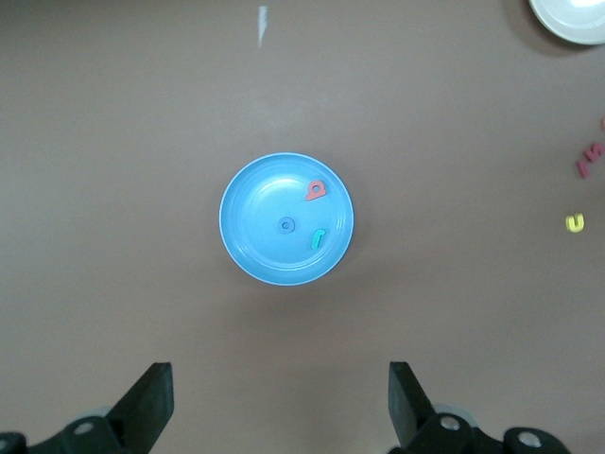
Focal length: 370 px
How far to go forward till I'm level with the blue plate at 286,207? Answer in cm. About 39.9 centimeters
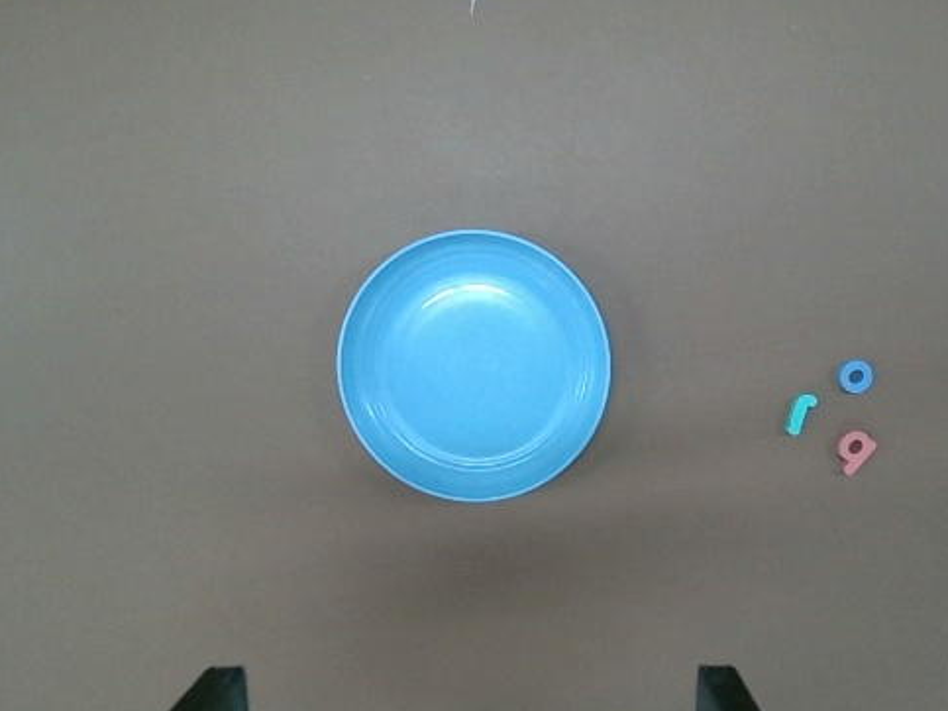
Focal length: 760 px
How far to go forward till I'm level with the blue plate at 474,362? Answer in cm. About 41.1 centimeters
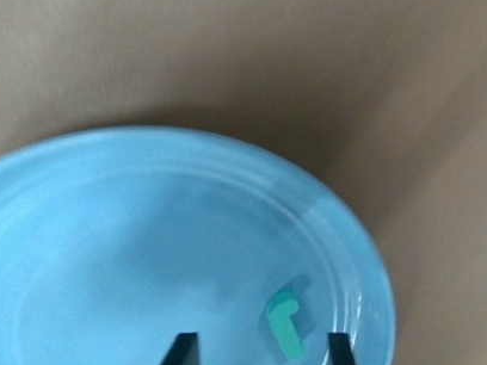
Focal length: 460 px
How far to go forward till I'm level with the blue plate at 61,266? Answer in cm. About 1.9 centimeters
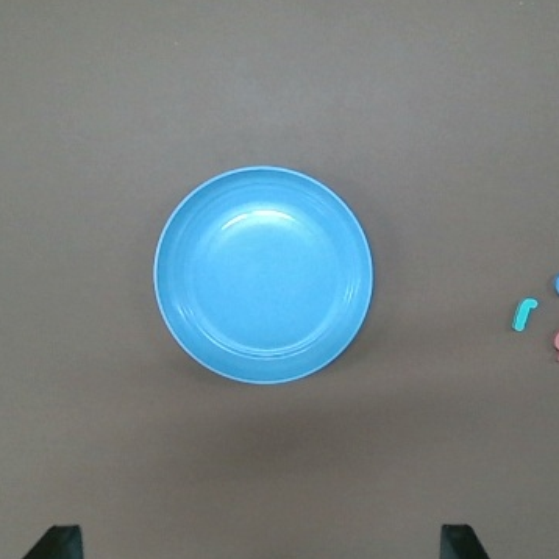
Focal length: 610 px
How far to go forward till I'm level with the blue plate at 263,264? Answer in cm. About 40.8 centimeters
